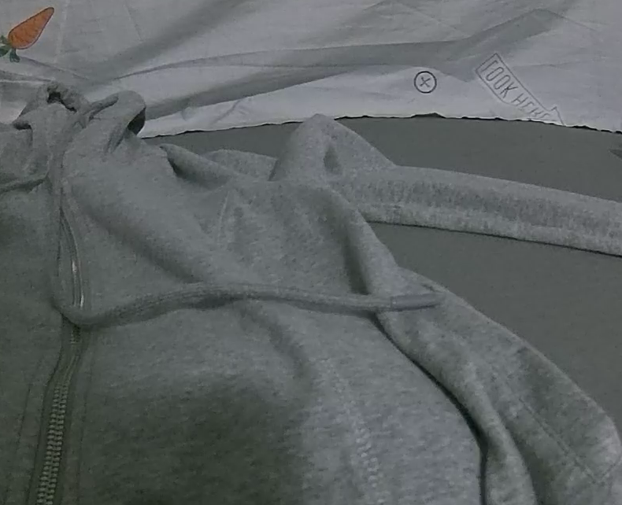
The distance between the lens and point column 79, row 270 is 26 cm.
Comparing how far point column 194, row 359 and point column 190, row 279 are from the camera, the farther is point column 190, row 279.
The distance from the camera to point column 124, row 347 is 20 cm.
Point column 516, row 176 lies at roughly 44 cm from the camera.
